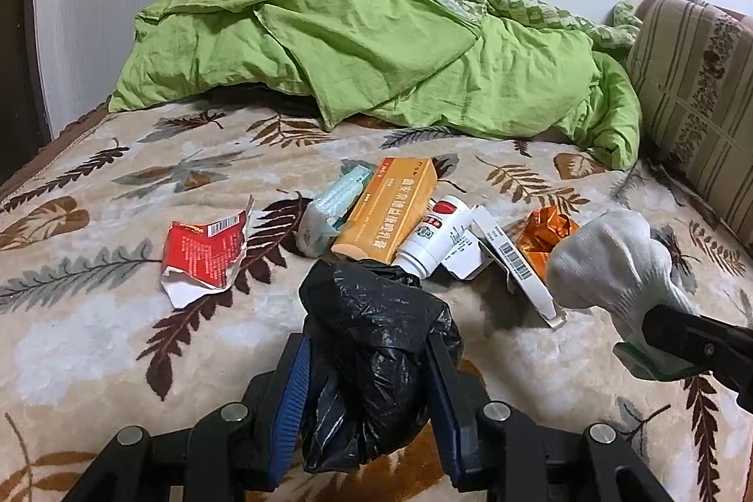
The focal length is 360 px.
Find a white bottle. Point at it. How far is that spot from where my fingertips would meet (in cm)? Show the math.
Where the fingertips would meet: pixel (365, 344), depth ≈ 13.1 cm
White bottle: pixel (446, 220), depth ≈ 24.7 cm
Forward = object depth − fingertip depth = 24.7 − 13.1 = 11.6 cm
Right of the fingertips ≈ 5.7 cm
Down from the fingertips ≈ -5.5 cm
Total distance = √(forward² + right² + down²) = √(11.6² + 5.7² + (-5.5)²) = 14.0 cm
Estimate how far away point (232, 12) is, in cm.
46.8
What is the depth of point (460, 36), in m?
0.542
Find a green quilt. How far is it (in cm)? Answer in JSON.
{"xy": [404, 35], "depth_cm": 51.2}
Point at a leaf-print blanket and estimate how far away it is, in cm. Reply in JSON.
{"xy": [76, 350], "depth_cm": 17.2}
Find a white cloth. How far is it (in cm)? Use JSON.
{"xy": [608, 265], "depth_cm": 13.6}
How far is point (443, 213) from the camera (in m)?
0.250
